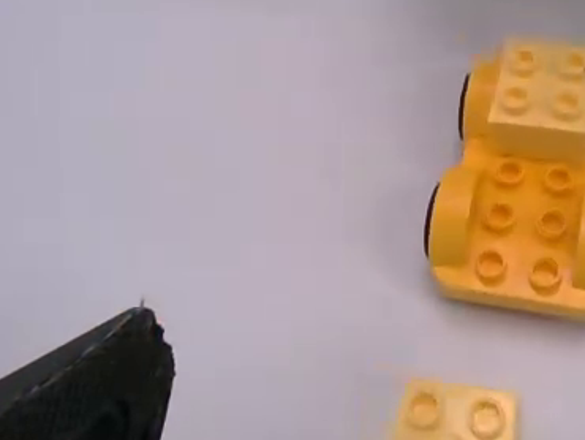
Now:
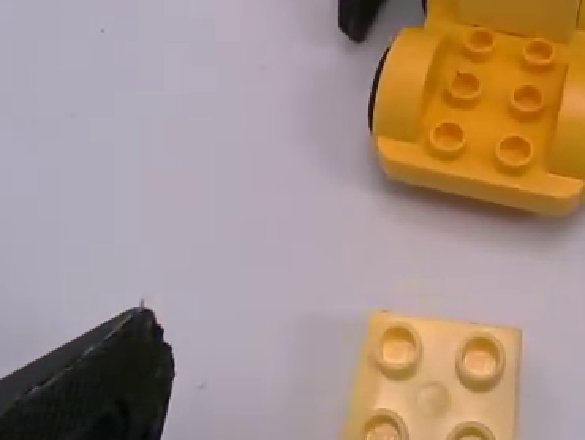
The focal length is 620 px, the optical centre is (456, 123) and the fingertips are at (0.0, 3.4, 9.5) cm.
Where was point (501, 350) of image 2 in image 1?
[502, 409]
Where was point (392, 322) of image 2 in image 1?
[420, 389]
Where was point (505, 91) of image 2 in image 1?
[533, 217]
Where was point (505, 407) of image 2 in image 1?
out of view
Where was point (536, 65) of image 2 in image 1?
[557, 191]
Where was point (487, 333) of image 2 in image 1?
[492, 397]
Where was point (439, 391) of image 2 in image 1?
out of view
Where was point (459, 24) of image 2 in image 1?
[491, 156]
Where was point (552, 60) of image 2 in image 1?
[570, 187]
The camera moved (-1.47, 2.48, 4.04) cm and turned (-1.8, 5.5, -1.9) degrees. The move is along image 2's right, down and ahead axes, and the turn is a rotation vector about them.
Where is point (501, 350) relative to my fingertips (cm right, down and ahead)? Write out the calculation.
In image 1: (502, 409)
Lens distortion: small
Corrected for the turn = (502, 409) rotated by (1.8, -5.5, 1.9) degrees = (433, 386)
Disparity in x = 433 - 501 = -68 px
Pixels from centre = 433 - 456 = -23 px
Depth = (focal length * move right - pixels from centre * move ahead) / disparity = (620 * (-1.47) - (-23) * 4.04) / (-68) = (-911.4 - (-92.92)) / (-68) = -818.48 / (-68) = 12.0 cm
Right of the camera = (x - centre x) * depth / focal length = (501 - 456) * 12.0 / 620 = 0.9 cm
Down from the camera = (y - centre y) * depth / focal length = (350 - 123) * 12.0 / 620 = 4.4 cm
Offset = (right, down, depth) - fingertips = (0.9, 4.4, 12.0) - (0.0, 3.4, 9.5) = (0.9, 1.0, 2.5) cm
Between the fingers? no
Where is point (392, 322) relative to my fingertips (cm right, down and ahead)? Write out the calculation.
In image 1: (420, 389)
Lens distortion: small
Corrected for the turn = (420, 389) rotated by (1.8, -5.5, 1.9) degrees = (352, 367)
Disparity in y = 367 - 322 = 45 px
Pixels from centre = 367 - 123 = 244 px
Depth = (focal length * move down - pixels from centre * move ahead) / disparity = (620 * 2.48 - 244 * 4.04) / 45 = (1537.6 - 985.76) / 45 = 551.84 / 45 = 12.3 cm
Right of the camera = (x - centre x) * depth / focal length = (392 - 456) * 12.3 / 620 = -1.3 cm
Down from the camera = (y - centre y) * depth / focal length = (322 - 123) * 12.3 / 620 = 3.9 cm
Offset = (right, down, depth) - fingertips = (-1.3, 3.9, 12.3) - (0.0, 3.4, 9.5) = (-1.3, 0.5, 2.8) cm
Between the fingers? no
